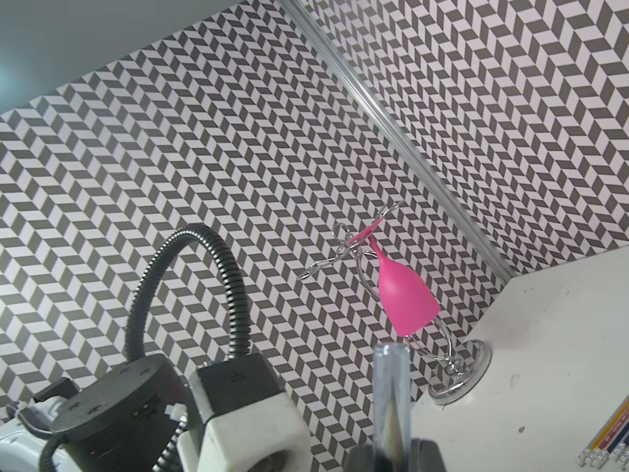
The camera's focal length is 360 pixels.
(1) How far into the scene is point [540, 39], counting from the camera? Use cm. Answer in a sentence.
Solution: The distance from the camera to point [540, 39] is 51.2 cm.
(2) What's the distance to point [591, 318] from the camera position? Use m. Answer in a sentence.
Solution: Point [591, 318] is at a depth of 0.468 m.
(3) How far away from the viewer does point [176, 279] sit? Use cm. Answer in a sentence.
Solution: The distance from the camera to point [176, 279] is 72.9 cm.
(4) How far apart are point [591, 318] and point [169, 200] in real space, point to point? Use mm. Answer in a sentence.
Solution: The vector from point [591, 318] to point [169, 200] has a length of 769 mm.
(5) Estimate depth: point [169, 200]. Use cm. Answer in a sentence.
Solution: Looking through the camera, point [169, 200] is about 77.4 cm away.
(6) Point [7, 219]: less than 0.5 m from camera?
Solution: No.
